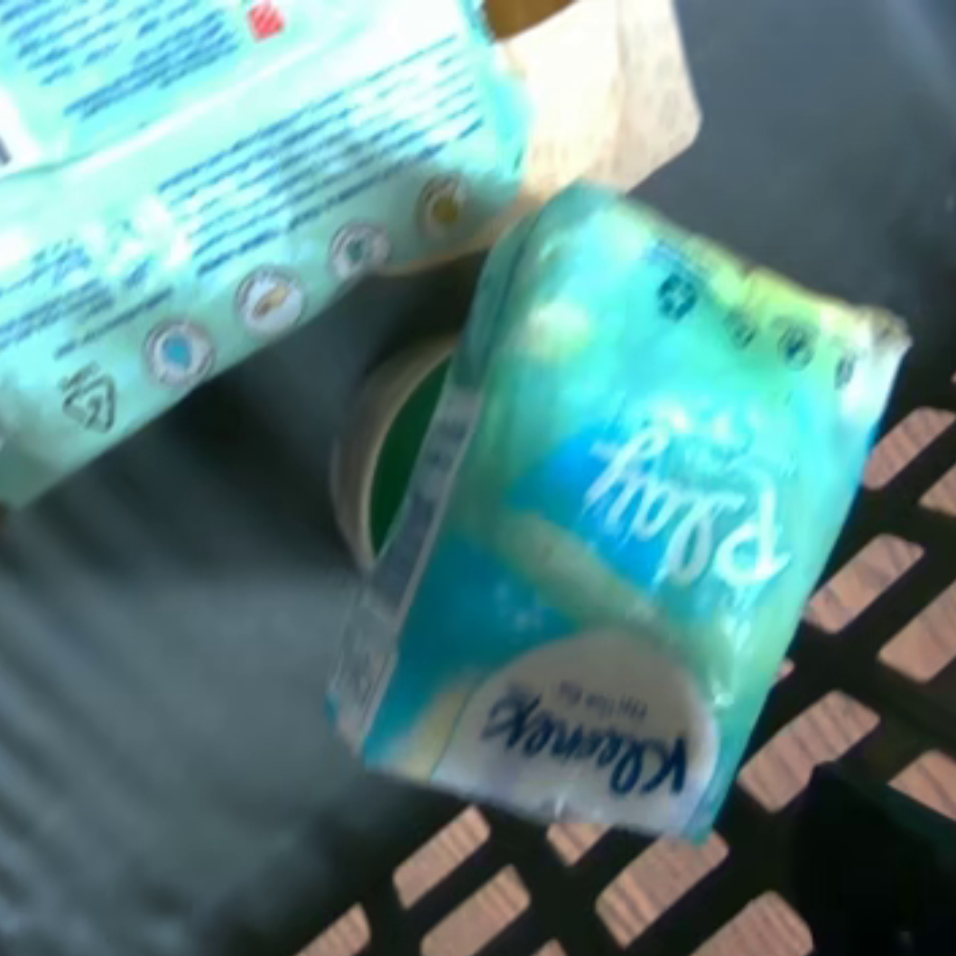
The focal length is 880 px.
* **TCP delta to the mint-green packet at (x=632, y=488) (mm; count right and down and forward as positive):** [32, -26, 24]
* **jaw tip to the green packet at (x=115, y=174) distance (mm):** 107
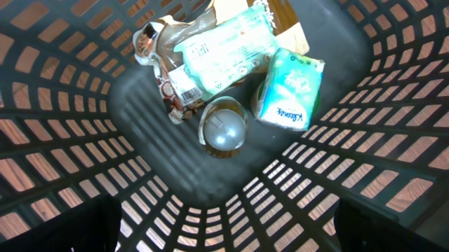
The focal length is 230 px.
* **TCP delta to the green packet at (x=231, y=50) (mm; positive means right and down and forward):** [9, -33, 225]
